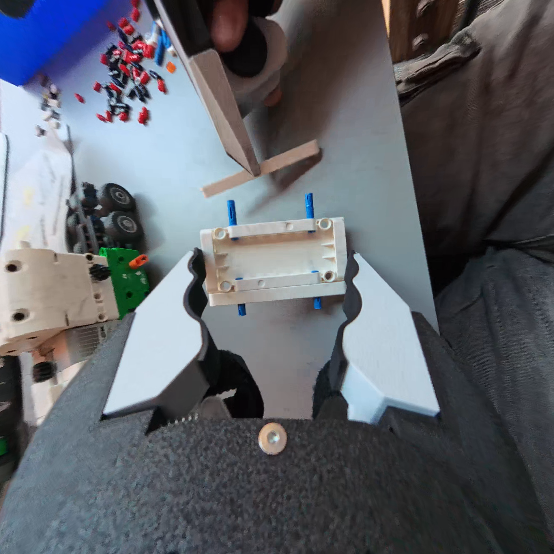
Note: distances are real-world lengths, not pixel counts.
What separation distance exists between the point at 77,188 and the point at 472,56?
452 mm

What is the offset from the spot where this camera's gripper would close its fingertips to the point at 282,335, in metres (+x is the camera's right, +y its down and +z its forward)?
(0.004, 0.057, 0.017)

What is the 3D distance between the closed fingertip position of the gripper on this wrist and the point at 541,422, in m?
0.26

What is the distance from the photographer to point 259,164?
16.0 centimetres

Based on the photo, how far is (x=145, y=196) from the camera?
0.24 meters

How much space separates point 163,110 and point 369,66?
0.627 ft

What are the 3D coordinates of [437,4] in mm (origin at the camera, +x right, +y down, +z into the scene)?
(437, -740, 632)

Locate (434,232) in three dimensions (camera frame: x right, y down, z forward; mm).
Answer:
(185, -52, 273)

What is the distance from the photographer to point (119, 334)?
7.9 centimetres

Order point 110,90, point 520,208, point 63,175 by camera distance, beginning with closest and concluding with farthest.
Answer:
point 520,208 < point 110,90 < point 63,175

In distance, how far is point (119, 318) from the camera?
183 mm

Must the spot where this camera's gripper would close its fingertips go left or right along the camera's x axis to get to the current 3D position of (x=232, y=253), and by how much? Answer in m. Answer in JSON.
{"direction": "left", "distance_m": 0.028}

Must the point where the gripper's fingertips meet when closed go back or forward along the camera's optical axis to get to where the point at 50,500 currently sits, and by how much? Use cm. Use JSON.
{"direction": "back", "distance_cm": 10.8}

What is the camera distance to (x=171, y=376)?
2.58 inches

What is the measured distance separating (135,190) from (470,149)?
1.113 ft

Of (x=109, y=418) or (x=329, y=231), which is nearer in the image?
(x=109, y=418)

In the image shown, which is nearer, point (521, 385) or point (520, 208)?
point (521, 385)

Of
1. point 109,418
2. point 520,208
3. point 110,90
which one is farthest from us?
point 110,90

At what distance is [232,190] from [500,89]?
0.26m

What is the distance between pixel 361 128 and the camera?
0.15 m

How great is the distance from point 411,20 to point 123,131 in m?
0.90

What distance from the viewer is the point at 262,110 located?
0.18m

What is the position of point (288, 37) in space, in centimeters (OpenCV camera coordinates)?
(0.8, -17.8, 17.3)

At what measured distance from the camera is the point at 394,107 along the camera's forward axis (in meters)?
0.14

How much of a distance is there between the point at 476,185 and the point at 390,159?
6.39 inches

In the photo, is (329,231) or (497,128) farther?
(497,128)

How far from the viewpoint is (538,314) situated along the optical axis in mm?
199
